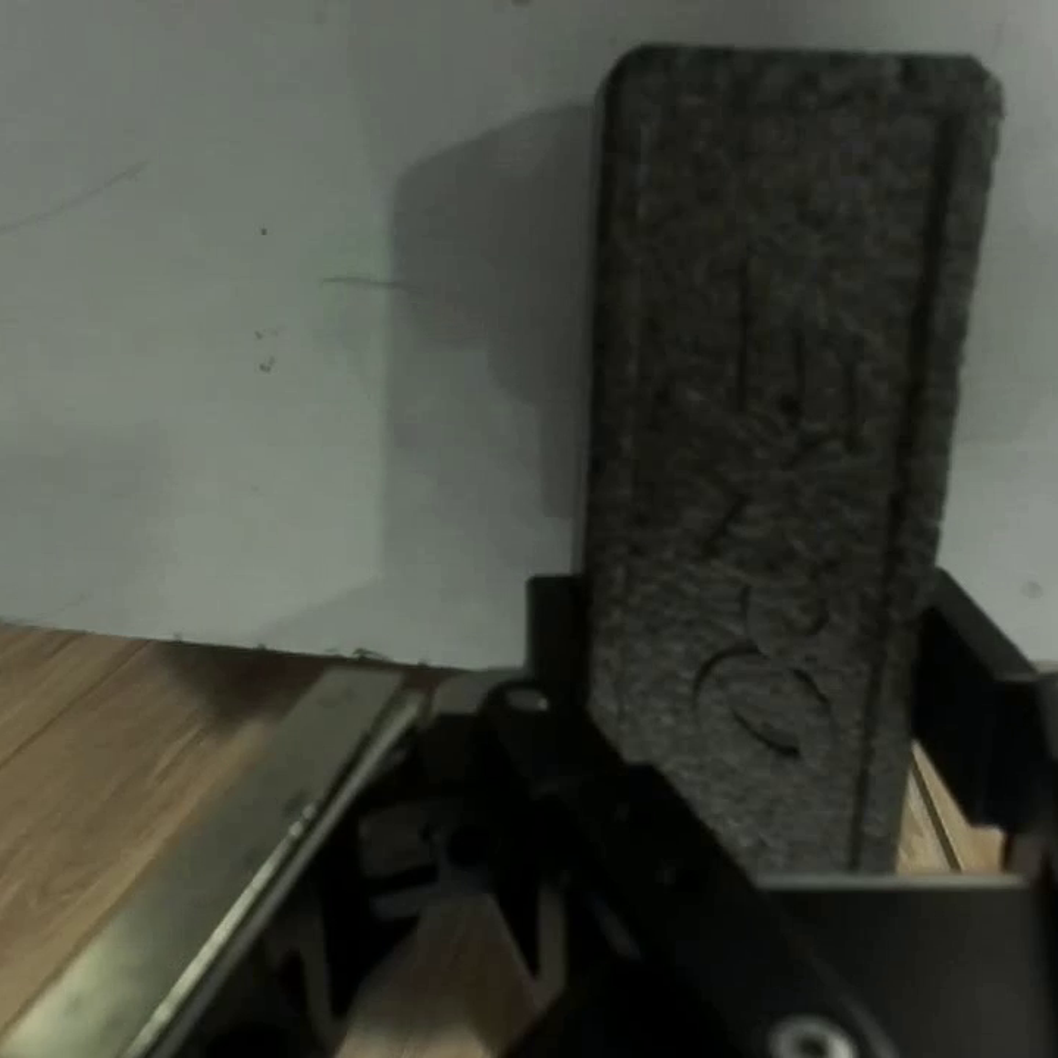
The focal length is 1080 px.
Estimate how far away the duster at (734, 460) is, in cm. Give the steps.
Actual size ≈ 5.0 cm
Endpoints: (589, 455), (948, 468)
Size in the image = √((948 − 589)² + (468 − 455)²) = 359 px
Distance = focal length × actual size ÷ size in the image = 1080 × 5.0 ÷ 359 = 15.0 cm
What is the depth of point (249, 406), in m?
0.20
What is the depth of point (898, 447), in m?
0.15
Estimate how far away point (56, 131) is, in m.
0.20
